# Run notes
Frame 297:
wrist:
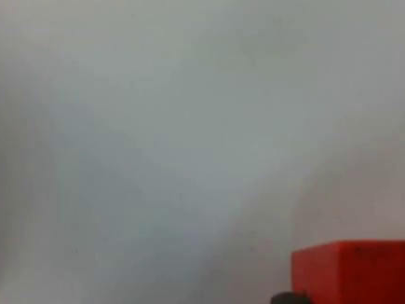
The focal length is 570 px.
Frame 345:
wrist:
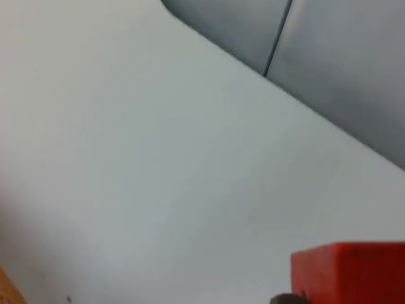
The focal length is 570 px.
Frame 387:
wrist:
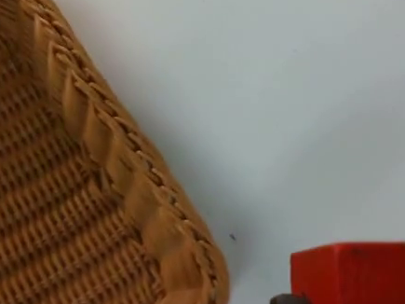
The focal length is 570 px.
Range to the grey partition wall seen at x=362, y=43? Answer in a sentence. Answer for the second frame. The distance between the lens and the grey partition wall seen at x=362, y=43 is 414 millimetres.
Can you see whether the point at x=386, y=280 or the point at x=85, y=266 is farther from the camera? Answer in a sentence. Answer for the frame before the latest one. For the point at x=386, y=280 versus the point at x=85, y=266, the deeper object is the point at x=85, y=266.
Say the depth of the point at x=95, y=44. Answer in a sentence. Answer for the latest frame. Relative to the camera, the point at x=95, y=44 sits at a depth of 424 millimetres.
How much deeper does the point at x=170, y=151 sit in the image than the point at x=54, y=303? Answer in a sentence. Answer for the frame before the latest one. Relative to the camera, the point at x=170, y=151 is deeper than the point at x=54, y=303 by 60 millimetres.
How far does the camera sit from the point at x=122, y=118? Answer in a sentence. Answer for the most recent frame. The camera sees the point at x=122, y=118 at a depth of 331 millimetres.
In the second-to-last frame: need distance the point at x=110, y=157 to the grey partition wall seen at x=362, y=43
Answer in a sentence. A string stretched from the point at x=110, y=157 to the grey partition wall seen at x=362, y=43 would measure 201 millimetres.
